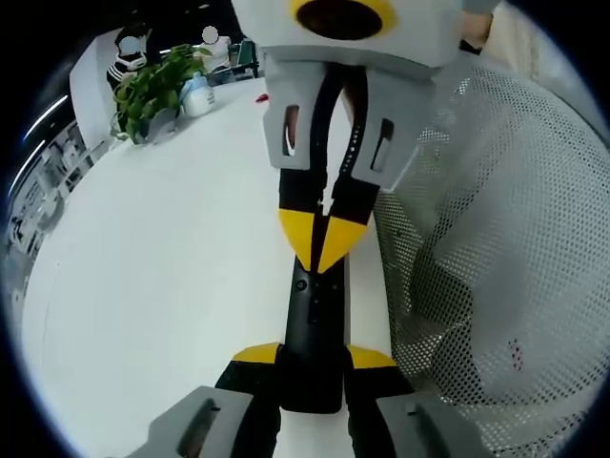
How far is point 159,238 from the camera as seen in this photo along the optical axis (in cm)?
18.1

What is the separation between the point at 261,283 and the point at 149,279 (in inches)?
5.00

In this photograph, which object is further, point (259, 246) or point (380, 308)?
point (259, 246)

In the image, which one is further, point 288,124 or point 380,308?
point 380,308

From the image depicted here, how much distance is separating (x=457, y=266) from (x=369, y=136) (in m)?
0.138

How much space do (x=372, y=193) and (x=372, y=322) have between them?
9.1cm

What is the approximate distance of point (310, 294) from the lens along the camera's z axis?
136 mm

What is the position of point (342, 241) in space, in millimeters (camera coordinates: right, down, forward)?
(16, -1, 116)

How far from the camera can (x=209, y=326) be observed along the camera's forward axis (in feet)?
0.434

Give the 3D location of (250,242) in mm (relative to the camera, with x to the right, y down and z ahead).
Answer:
(-60, -1, 180)

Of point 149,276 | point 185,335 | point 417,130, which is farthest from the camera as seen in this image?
point 149,276

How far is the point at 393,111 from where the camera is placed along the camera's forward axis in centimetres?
7.5

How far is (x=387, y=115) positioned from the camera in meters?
0.077

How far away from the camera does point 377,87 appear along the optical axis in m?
0.068

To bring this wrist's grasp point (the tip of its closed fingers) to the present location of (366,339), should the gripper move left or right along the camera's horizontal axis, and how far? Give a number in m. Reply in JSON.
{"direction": "right", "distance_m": 0.038}

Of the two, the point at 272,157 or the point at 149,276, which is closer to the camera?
the point at 272,157

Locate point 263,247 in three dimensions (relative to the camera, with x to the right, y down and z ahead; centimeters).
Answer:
(-4.7, 0.3, 17.7)

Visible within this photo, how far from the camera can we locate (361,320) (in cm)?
13.6

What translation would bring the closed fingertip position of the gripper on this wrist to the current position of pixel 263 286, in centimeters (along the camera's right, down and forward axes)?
(-3.9, -1.6, 3.0)

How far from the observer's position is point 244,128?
0.345 m

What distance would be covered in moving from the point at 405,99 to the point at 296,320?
5.63 inches

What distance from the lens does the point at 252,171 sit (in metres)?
0.247

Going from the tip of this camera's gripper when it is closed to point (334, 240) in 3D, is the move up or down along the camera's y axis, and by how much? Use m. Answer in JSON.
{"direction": "up", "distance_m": 0.052}

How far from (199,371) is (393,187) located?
0.180 meters

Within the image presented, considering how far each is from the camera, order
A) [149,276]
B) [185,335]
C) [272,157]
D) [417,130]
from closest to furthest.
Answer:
[417,130] < [272,157] < [185,335] < [149,276]

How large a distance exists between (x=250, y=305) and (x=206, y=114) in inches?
24.34

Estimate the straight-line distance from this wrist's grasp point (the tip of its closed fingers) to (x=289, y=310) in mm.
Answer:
21
